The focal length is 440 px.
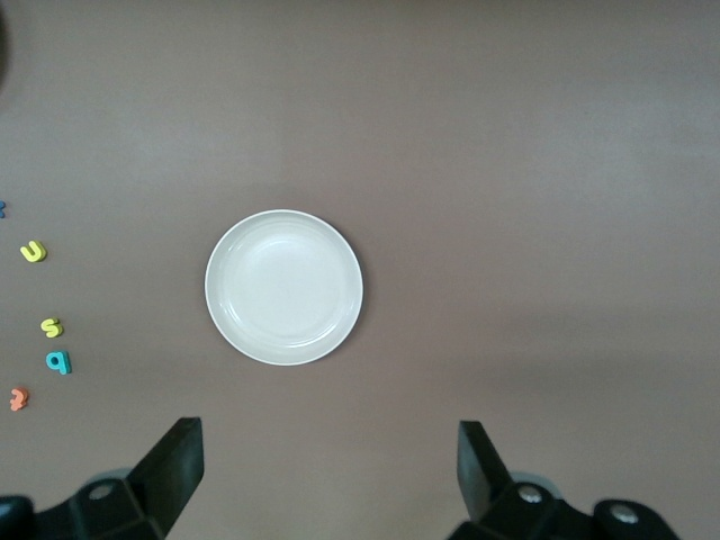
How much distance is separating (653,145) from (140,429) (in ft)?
2.537

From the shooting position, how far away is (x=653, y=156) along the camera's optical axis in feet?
1.758

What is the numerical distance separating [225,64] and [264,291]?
11.31 inches

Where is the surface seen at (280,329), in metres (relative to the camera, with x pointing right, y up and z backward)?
(-0.108, -0.076, -0.574)

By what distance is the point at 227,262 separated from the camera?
0.558 m

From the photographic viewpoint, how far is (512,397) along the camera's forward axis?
0.582 meters

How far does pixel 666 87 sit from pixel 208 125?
0.565 meters

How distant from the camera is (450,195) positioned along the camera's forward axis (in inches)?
21.61

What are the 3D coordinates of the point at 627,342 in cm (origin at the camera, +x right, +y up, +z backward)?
(34.8, -9.3, -56.8)

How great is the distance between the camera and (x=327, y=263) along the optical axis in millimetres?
561

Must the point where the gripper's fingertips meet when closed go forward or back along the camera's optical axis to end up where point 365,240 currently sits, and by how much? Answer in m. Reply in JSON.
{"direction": "forward", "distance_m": 0.396}

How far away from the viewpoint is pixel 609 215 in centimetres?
54.7

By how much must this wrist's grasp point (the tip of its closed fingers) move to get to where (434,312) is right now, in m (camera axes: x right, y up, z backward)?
(0.105, 0.007, -0.406)

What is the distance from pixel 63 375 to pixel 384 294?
0.455 metres

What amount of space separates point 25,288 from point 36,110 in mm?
233

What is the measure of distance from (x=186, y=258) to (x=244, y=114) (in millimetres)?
200

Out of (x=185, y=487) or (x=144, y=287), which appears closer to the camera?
(x=185, y=487)

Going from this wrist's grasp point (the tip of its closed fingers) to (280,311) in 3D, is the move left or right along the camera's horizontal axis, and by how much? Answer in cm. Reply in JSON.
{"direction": "left", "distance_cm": 9.7}

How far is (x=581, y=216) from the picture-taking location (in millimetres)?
548

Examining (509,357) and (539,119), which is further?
(509,357)

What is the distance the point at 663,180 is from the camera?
539 millimetres

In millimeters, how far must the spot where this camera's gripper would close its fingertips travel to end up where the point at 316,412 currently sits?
453

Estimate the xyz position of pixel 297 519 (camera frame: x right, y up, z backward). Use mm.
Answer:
(-93, -353, -617)

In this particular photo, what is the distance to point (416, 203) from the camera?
21.71 inches

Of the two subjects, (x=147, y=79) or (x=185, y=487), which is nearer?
(x=185, y=487)
